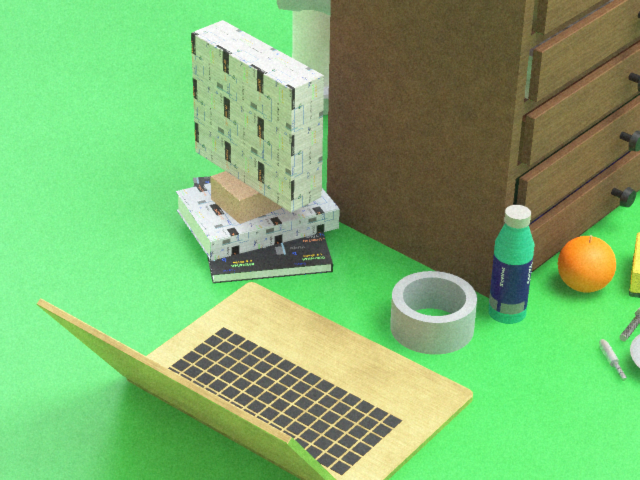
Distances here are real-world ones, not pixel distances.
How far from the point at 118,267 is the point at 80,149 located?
29.3 centimetres

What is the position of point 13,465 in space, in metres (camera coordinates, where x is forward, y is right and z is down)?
(1.654, -0.331, 0.244)

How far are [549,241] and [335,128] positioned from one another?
0.308 m

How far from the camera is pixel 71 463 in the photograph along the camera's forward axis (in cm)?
165.8

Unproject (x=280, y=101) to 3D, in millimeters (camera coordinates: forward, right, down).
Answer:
(1833, -47, -166)

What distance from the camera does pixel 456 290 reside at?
6.092 feet

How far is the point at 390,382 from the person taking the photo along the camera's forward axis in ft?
5.764

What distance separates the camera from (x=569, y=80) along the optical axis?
5.884 feet

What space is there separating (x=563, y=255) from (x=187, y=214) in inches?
19.18

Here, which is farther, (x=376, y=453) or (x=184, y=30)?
(x=184, y=30)

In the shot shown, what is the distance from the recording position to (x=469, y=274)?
1.914 meters

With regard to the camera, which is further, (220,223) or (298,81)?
(220,223)

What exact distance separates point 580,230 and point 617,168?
9.7 cm

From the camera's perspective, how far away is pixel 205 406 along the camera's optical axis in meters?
1.544

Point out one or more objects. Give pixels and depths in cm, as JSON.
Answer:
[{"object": "laptop", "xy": [290, 386], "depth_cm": 174.8}, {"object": "box", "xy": [258, 114], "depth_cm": 187.9}]

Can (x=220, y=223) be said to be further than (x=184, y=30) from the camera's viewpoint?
No

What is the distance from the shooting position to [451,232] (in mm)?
1903

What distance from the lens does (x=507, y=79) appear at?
1.732 meters
